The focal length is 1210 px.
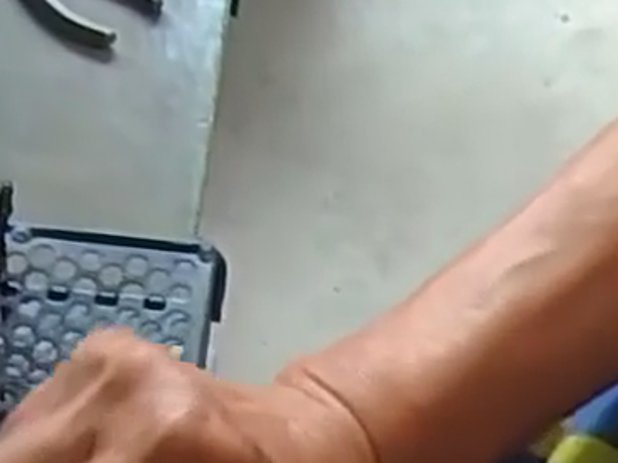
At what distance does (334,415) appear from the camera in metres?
0.32

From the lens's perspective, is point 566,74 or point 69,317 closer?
point 69,317

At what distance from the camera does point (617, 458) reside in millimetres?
441

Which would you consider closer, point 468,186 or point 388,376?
point 388,376

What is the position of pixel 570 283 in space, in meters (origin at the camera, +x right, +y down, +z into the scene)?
(0.070, 0.014, 0.331)

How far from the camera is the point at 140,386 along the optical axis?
0.27m

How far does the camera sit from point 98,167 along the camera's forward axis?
587mm

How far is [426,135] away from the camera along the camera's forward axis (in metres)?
1.37

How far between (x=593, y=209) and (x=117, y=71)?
347mm

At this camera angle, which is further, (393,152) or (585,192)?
(393,152)

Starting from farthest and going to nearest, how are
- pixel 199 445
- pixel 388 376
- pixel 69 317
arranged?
pixel 69 317 > pixel 388 376 > pixel 199 445

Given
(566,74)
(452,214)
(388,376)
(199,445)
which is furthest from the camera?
(566,74)

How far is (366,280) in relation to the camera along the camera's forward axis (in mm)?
1226

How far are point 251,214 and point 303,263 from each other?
8.7 centimetres

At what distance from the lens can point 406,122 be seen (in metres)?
1.38

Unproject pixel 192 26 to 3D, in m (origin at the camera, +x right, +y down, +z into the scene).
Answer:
(-0.064, -0.112, 0.664)

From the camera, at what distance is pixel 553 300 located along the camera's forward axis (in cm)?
33.0

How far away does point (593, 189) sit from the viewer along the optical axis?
13.91 inches

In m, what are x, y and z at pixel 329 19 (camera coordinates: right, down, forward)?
(0.024, -0.254, 1.464)

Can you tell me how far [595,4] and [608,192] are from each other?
124.7 cm

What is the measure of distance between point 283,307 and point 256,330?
43 mm

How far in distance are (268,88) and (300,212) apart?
0.585 feet

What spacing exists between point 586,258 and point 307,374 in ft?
0.27
